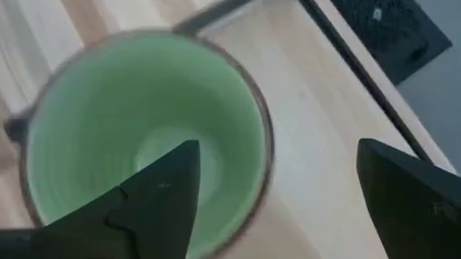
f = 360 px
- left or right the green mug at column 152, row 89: left
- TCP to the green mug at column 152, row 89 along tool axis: 4.6 centimeters
